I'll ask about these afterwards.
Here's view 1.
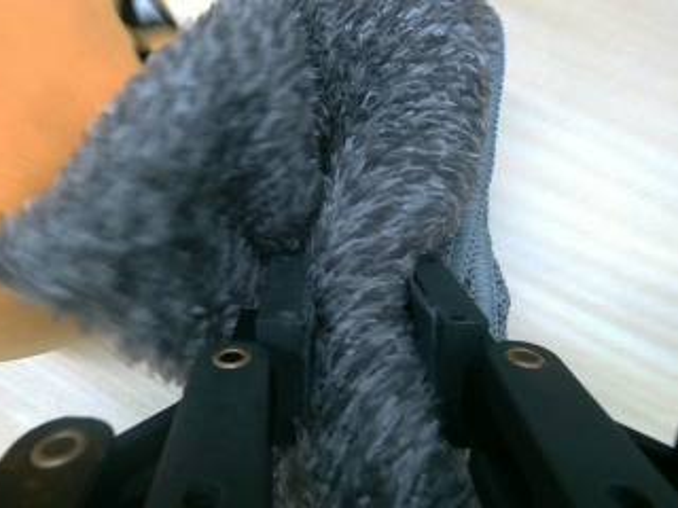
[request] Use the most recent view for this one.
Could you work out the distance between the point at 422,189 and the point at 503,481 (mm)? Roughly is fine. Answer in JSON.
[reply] {"value_mm": 54}
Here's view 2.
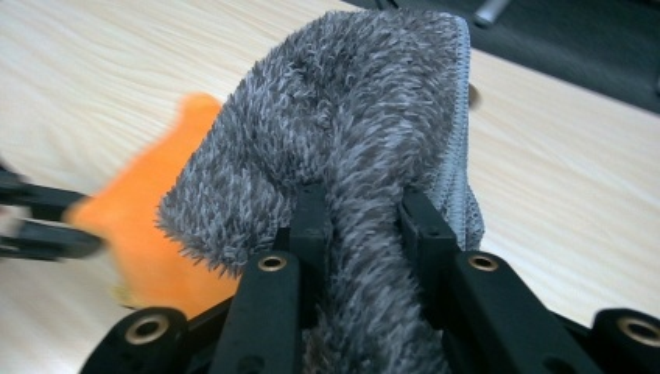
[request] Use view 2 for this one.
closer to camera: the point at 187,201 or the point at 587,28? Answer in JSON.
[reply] {"value": "point at 187,201"}
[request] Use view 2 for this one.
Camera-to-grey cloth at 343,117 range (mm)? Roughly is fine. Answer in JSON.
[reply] {"value_mm": 116}
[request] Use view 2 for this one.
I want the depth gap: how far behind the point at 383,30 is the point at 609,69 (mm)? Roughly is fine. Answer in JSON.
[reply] {"value_mm": 1230}
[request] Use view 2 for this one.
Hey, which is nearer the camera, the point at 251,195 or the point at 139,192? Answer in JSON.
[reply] {"value": "point at 251,195"}
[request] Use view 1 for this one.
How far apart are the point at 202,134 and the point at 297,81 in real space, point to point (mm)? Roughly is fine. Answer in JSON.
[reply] {"value_mm": 27}
